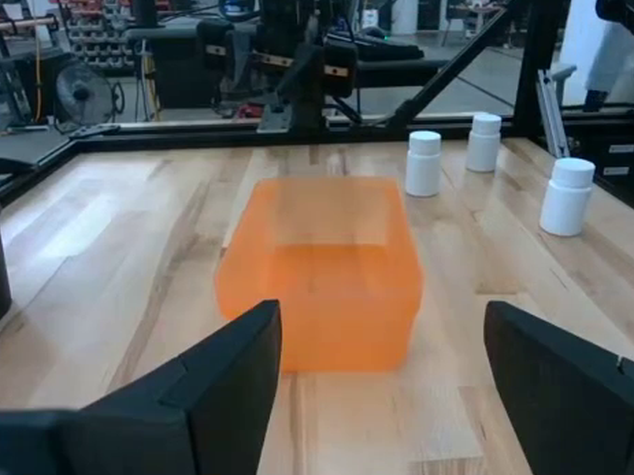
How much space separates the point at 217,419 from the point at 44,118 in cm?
407.8

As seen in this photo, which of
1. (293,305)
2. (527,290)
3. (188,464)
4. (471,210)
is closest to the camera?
(188,464)

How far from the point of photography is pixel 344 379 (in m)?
0.29

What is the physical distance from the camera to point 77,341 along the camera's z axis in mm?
337

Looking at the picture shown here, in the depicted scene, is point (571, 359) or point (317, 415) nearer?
point (571, 359)

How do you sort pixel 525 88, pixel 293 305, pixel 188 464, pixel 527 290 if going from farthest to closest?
1. pixel 525 88
2. pixel 527 290
3. pixel 293 305
4. pixel 188 464

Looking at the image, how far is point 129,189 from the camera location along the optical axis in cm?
59.0

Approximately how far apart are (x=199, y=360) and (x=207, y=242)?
1.306ft

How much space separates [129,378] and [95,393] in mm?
21

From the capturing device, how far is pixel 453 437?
9.73 inches

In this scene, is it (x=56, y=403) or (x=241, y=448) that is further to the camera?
(x=56, y=403)

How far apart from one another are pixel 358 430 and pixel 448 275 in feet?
0.60

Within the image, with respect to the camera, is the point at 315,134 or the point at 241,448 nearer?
the point at 241,448

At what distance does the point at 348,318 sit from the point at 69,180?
526 millimetres

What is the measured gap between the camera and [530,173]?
59.8 centimetres

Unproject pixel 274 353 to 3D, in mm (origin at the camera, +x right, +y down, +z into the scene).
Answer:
(-9, 25, 95)

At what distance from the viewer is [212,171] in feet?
2.08

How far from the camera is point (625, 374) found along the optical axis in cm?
6.5

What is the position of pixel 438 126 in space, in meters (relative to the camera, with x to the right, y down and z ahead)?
(0.209, -0.190, 0.749)

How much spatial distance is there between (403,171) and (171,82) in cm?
71.2

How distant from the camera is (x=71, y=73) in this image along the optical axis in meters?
3.35

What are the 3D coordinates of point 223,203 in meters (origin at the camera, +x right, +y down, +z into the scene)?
(-0.112, -0.041, 0.545)

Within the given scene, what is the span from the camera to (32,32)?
3.35 meters
